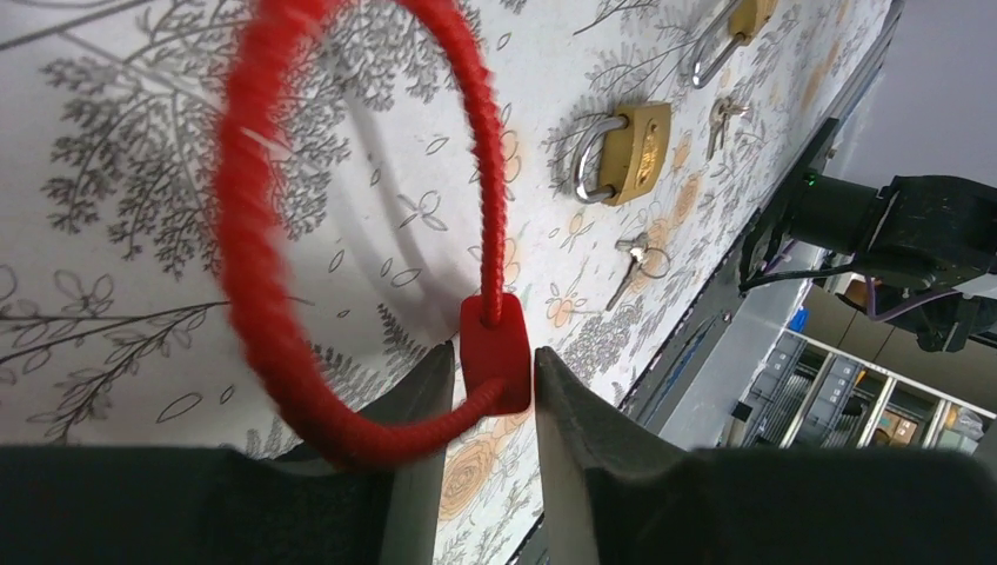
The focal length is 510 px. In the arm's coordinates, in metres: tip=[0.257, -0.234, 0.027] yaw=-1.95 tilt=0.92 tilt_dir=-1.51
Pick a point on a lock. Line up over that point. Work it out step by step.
Lock: at (635, 130)
Where the gripper would land: (447, 327)
Offset right in the image ~ 0.081 m
Offset up in the image ~ 0.050 m
Image right, in the arm's axes = (cos(yaw), sin(yaw)) = (cos(-1.95), sin(-1.95)) = (-0.370, -0.929)
Image up, in the arm's axes = (-sin(yaw), cos(yaw)) = (0.929, -0.370)
Move = offset right * image right + offset up * image up = 0.081 * (-0.370, -0.929) + 0.050 * (0.929, -0.370) = (0.016, -0.094) m
Target = tip + move = (0.257, -0.234) + (0.016, -0.094) = (0.273, -0.328) m
Distance to move = sqrt(0.016**2 + (-0.094)**2) = 0.095 m
Lined up before the move (within 0.02 m)? 0.095 >= 0.02, so no
